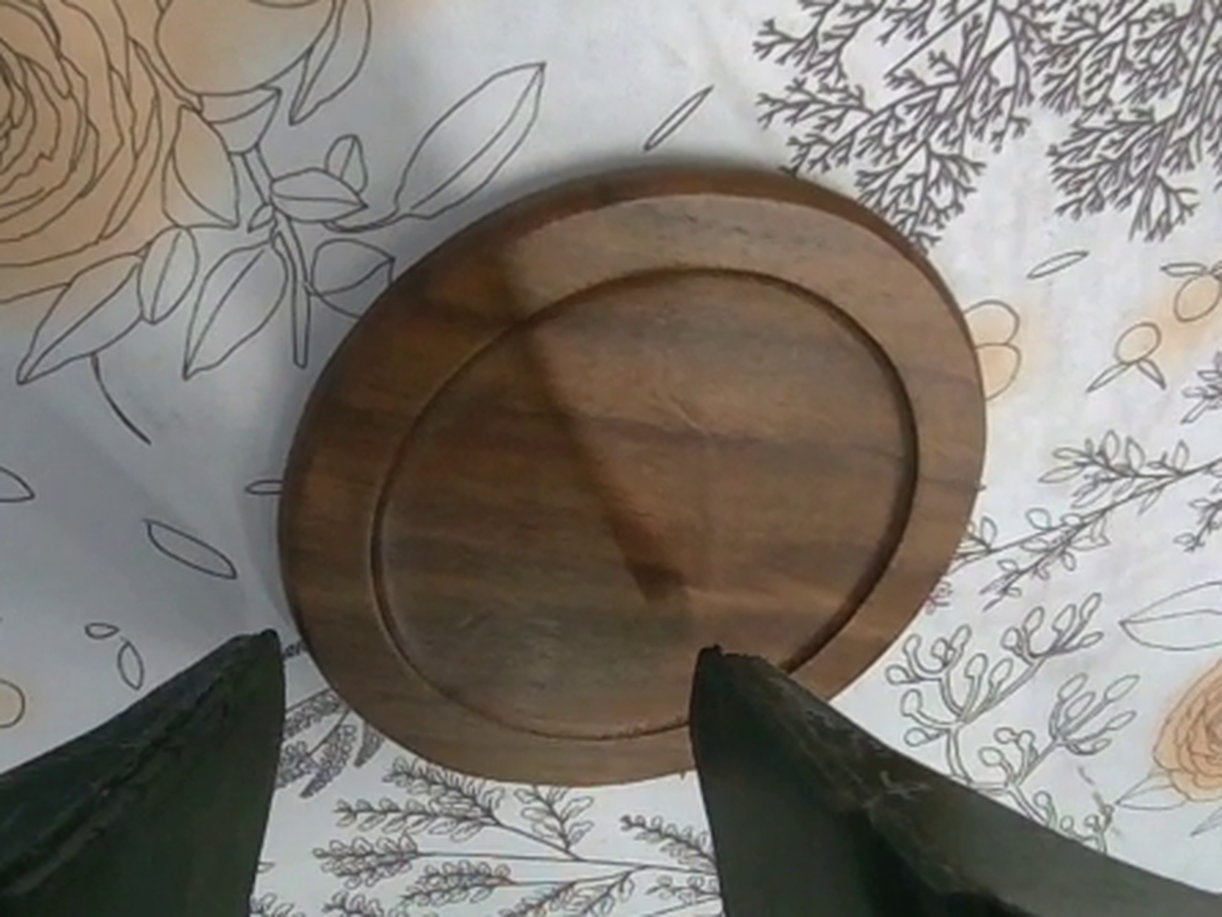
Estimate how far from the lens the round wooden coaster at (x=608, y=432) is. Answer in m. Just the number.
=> 0.138
